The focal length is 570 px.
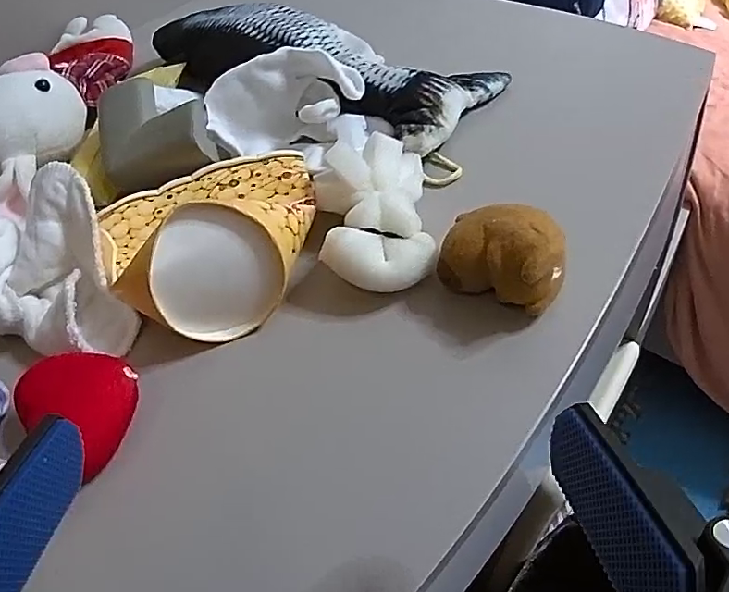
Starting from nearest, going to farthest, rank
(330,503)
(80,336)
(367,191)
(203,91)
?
(330,503) < (80,336) < (367,191) < (203,91)

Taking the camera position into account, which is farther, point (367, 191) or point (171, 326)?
point (367, 191)

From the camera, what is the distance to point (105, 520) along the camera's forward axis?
0.520 ft

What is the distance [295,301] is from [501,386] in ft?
0.274

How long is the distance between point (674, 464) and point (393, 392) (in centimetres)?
91.0

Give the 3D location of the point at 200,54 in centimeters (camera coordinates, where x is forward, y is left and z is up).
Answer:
(32.3, 10.1, 15.1)

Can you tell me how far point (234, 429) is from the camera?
0.180 m

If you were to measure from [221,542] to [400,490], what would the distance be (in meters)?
0.054

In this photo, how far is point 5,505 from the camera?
0.261 feet

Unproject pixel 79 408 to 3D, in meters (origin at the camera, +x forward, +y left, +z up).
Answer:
(0.161, 0.089, -0.037)

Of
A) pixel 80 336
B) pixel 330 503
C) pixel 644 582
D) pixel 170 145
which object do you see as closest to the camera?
pixel 644 582

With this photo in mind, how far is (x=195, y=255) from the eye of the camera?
0.186 metres

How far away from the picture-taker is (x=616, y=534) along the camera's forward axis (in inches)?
3.54

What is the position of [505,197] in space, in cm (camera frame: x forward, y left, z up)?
(24.3, -6.2, 4.2)

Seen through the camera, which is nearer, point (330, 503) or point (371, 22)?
point (330, 503)

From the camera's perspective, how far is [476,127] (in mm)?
284

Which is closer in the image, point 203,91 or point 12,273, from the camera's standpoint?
point 12,273

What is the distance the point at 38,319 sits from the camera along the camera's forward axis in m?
0.199

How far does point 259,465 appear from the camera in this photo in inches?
6.68

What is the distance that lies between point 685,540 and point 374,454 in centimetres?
10.7

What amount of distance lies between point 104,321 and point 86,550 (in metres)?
0.089

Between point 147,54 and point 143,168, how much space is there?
0.248 metres

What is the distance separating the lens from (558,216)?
0.231m
